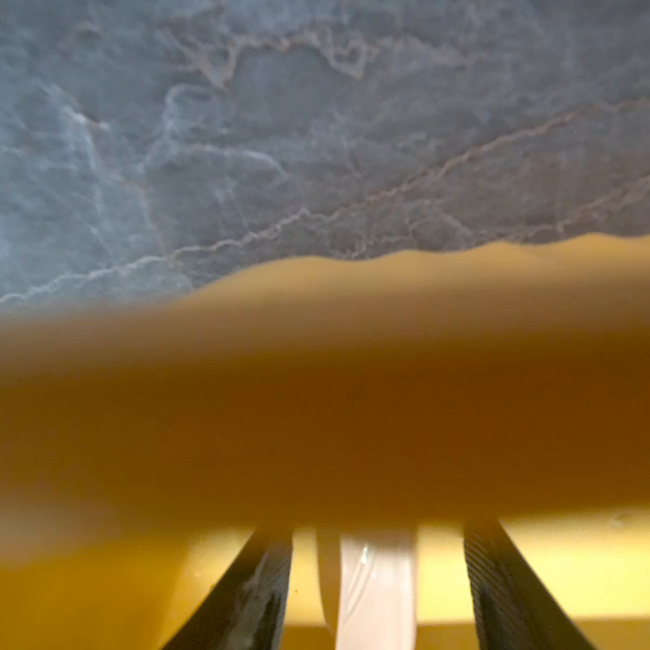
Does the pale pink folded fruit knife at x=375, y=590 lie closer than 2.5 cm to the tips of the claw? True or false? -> True.
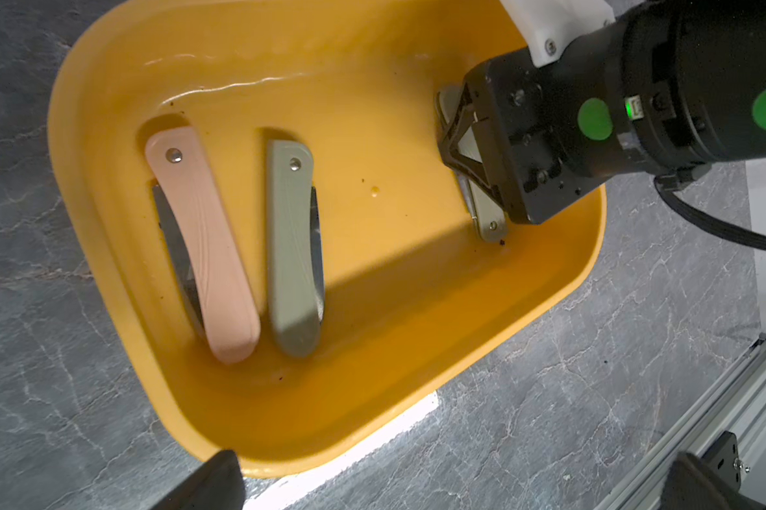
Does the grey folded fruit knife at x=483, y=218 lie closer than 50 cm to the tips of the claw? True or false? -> True.
